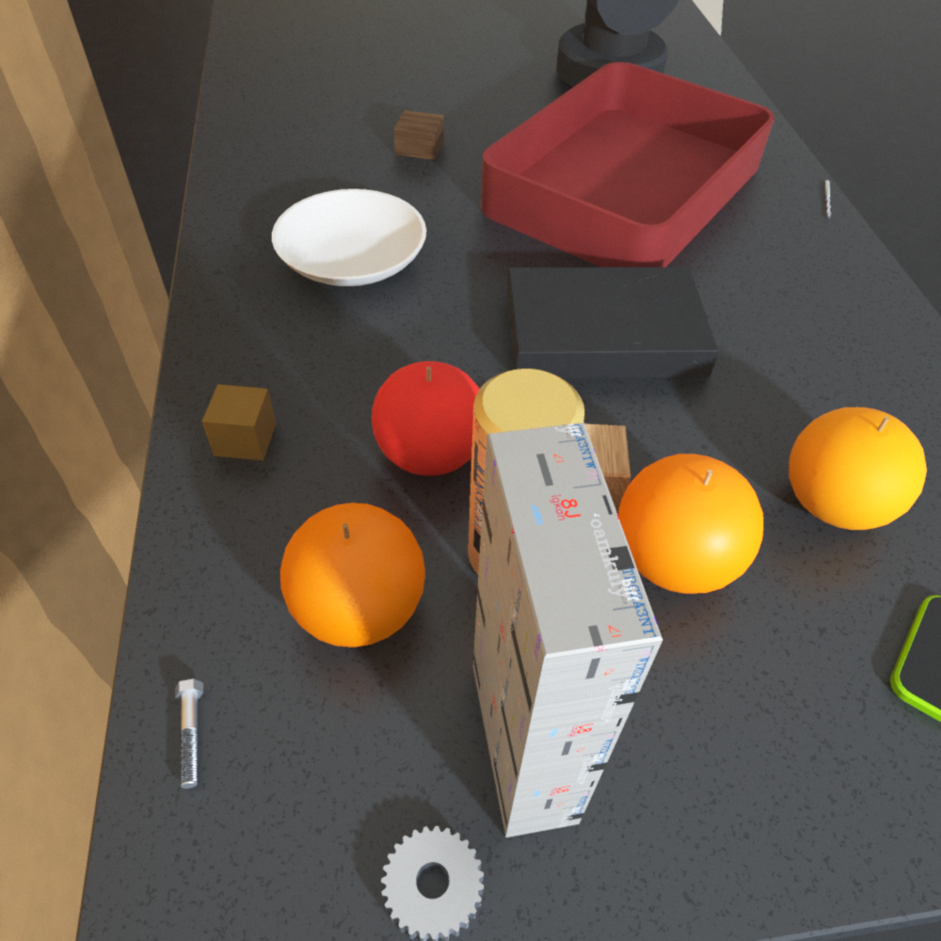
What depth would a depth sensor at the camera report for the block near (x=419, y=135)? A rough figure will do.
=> 75 centimetres.
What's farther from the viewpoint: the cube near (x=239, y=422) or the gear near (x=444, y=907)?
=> The cube.
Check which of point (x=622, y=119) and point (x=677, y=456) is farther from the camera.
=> Point (x=622, y=119).
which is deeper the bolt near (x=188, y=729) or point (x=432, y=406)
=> Point (x=432, y=406).
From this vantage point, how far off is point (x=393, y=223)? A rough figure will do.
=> 68 centimetres.
